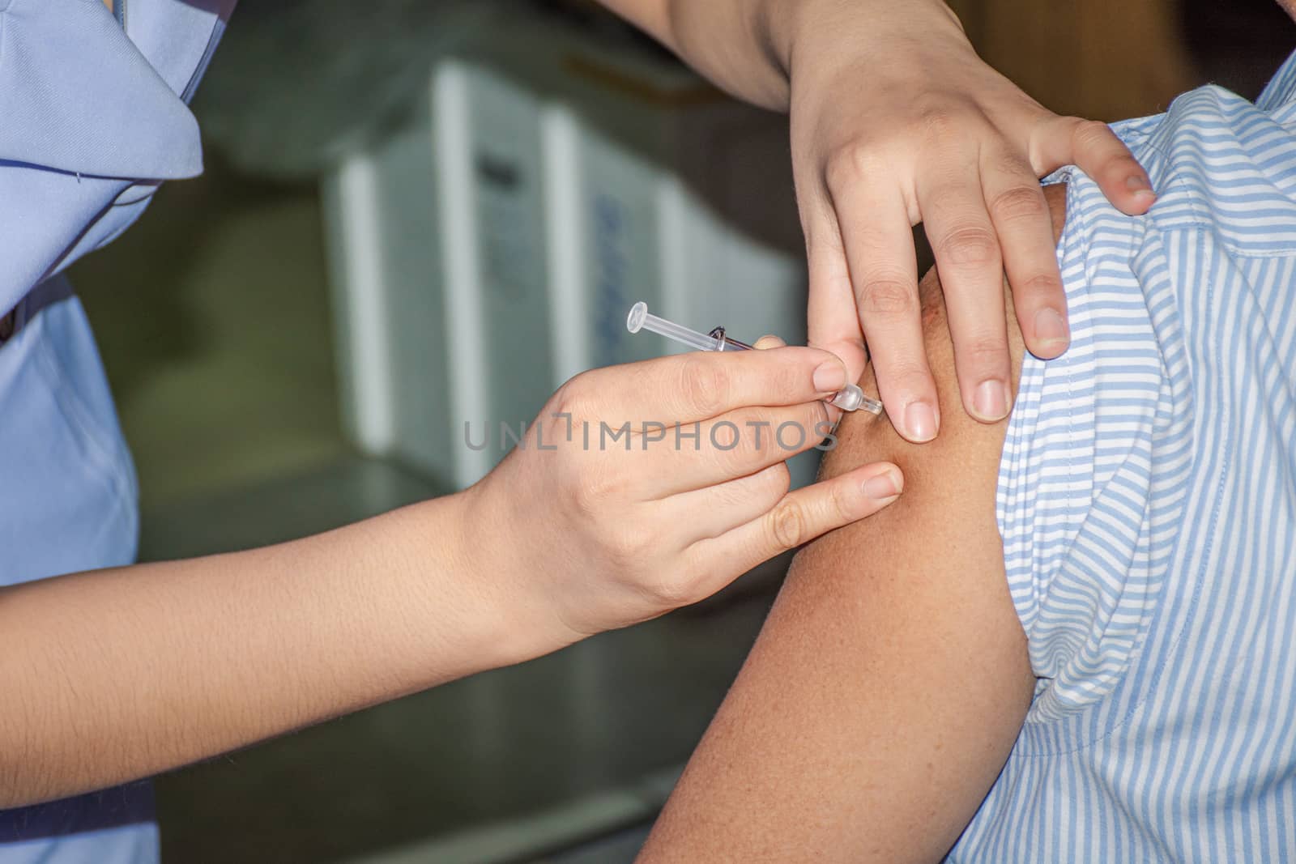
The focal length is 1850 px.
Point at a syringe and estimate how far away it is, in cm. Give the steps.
Pixel: (732, 345)
Endpoints: (632, 313), (880, 410)
Size in the image = √((880 − 632)² + (410 − 313)²) = 266 px
Physical size ≈ 6.3 cm
Depth = focal length × physical size ÷ size in the image = 1850 × 6.3 ÷ 266 = 43.8 cm
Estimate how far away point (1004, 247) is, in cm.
41.9
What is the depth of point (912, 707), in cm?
41.8
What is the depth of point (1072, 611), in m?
0.402
